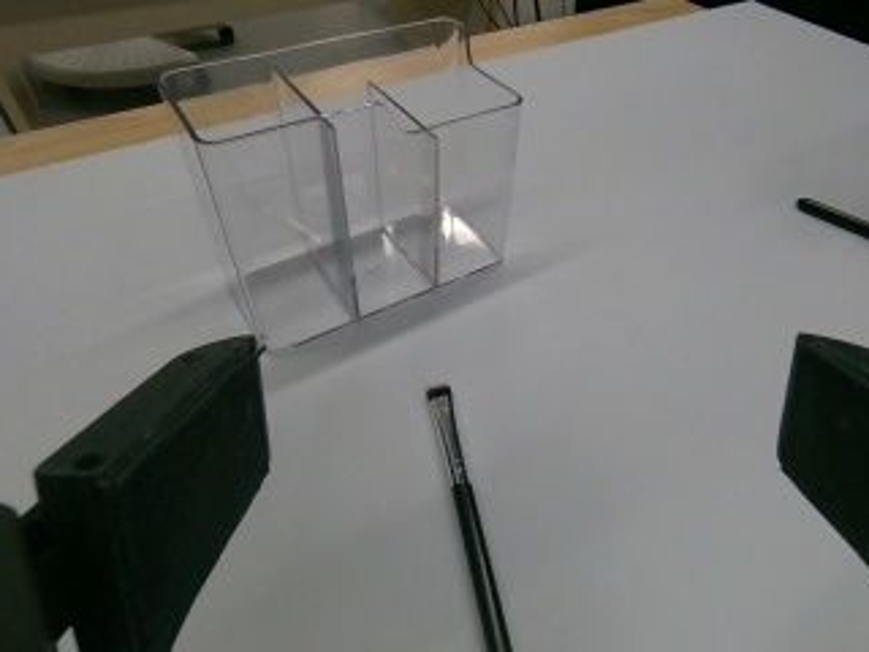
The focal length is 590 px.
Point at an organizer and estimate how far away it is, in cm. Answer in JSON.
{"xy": [351, 129], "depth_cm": 20.3}
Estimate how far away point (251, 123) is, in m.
0.237
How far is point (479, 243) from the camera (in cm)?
28.1
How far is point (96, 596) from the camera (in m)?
0.062
